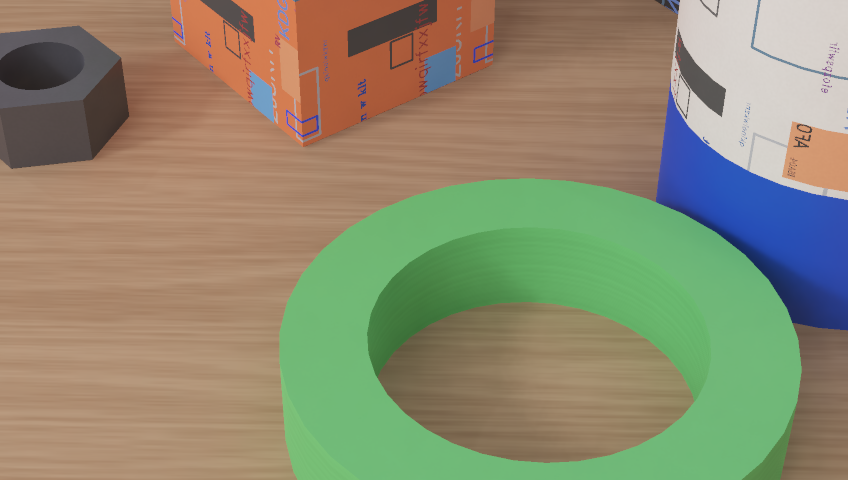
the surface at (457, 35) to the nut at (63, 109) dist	11.5 centimetres.
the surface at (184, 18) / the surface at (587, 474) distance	21.9 centimetres.
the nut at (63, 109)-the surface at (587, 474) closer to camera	The surface at (587, 474).
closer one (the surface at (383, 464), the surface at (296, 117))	The surface at (383, 464).
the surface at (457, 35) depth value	46.0 centimetres.
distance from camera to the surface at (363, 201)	42.6 centimetres.
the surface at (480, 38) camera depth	46.7 centimetres.
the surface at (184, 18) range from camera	47.4 centimetres.
